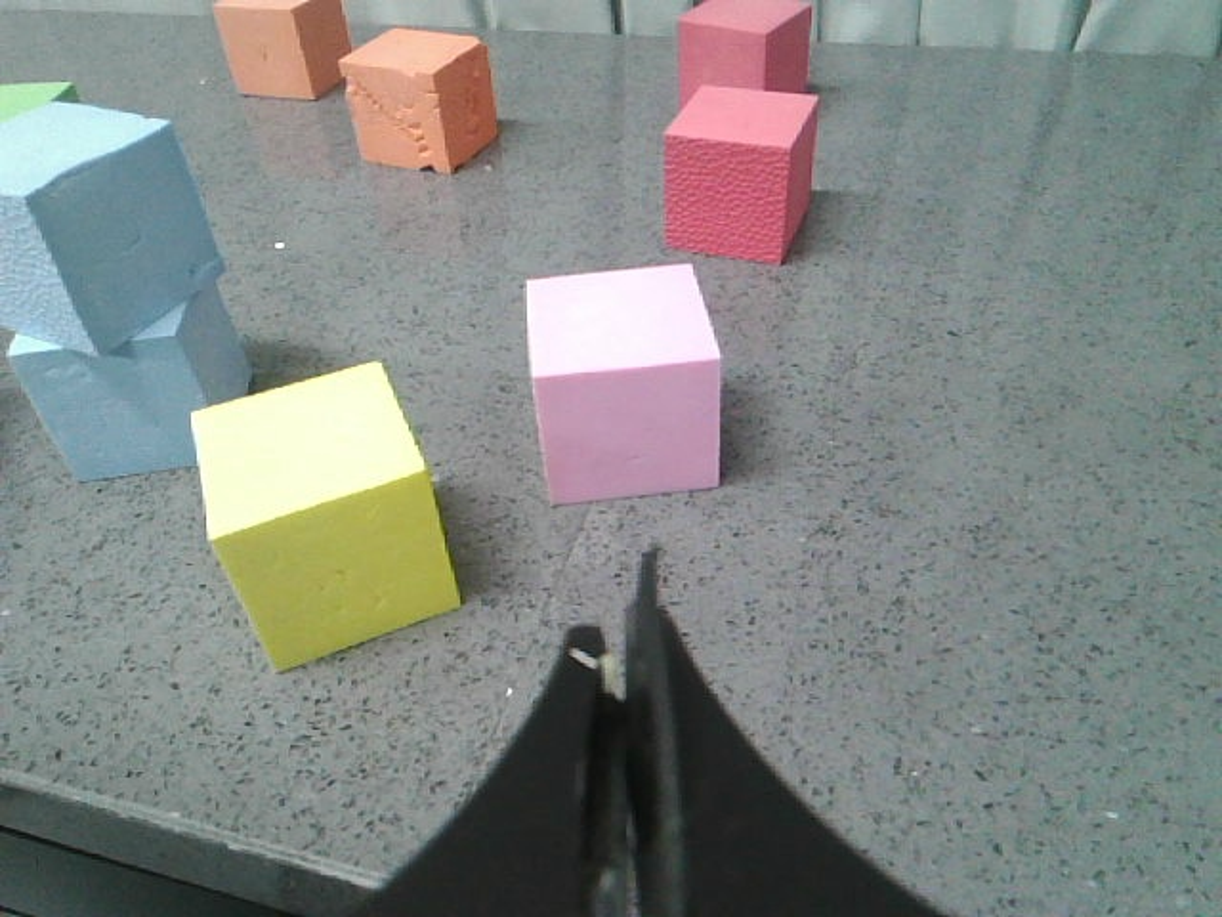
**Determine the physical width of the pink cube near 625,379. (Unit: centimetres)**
6.1 centimetres

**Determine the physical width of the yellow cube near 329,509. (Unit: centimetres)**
6.0 centimetres

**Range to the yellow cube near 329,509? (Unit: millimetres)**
263 millimetres

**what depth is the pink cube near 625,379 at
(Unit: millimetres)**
305 millimetres

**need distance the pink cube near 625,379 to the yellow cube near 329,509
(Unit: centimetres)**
10.1 centimetres

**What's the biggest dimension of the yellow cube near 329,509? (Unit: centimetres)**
8.5 centimetres

